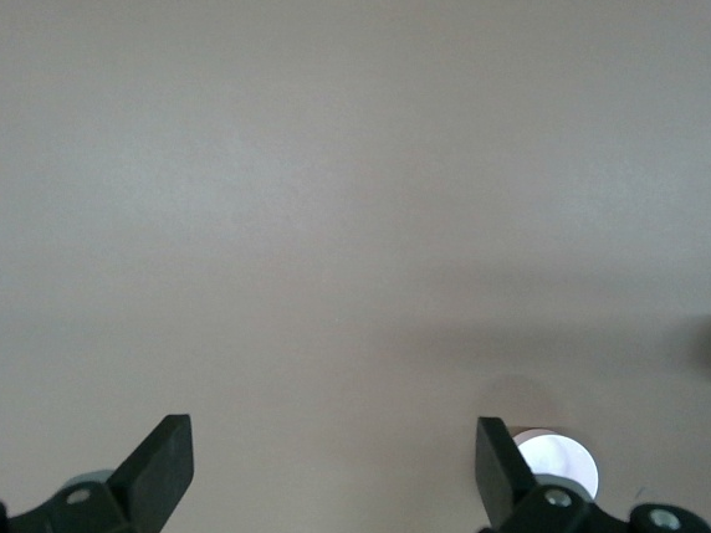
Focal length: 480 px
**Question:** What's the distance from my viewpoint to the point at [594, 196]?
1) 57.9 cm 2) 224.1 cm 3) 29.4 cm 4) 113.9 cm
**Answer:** 1

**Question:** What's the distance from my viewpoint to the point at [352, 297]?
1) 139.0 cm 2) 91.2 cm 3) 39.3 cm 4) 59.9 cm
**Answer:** 4

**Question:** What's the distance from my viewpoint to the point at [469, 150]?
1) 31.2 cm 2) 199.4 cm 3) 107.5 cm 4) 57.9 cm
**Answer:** 4

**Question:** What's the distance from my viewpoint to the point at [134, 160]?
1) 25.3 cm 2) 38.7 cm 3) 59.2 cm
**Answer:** 3

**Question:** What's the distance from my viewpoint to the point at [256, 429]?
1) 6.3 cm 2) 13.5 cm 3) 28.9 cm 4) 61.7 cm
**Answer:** 4

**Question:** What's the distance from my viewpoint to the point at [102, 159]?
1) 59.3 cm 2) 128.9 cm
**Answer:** 1

